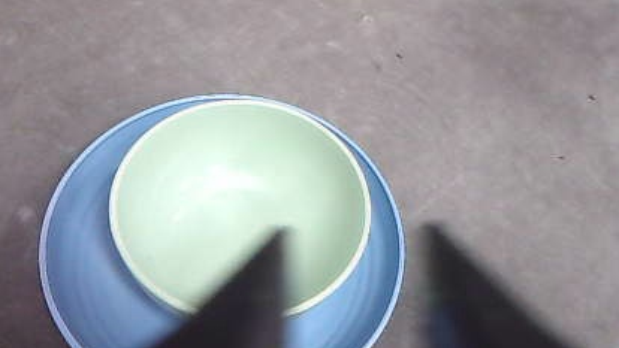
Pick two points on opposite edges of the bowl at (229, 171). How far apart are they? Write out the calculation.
Actual span: about 13.7 cm
Edges: (109, 202), (369, 210)
Apparent span = sqrt((369 - 109)^2 + (210 - 202)^2) = 260 px
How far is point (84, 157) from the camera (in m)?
0.374
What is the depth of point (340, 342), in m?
0.351
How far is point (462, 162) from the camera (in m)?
0.486
